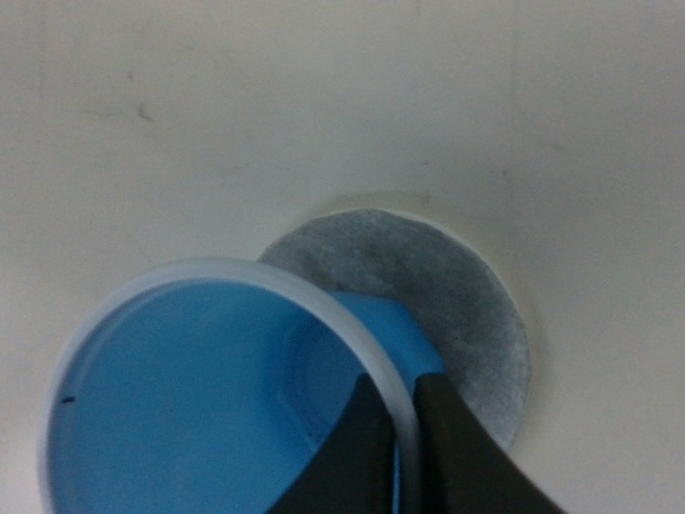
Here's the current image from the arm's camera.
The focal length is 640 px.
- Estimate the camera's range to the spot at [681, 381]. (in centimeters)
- ~17 cm
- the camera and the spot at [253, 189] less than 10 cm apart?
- no
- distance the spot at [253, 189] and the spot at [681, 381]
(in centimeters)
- ~13 cm
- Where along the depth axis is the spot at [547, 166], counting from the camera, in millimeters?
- ~171 mm
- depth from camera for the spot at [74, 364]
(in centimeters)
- ~15 cm
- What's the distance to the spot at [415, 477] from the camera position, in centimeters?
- ~10 cm
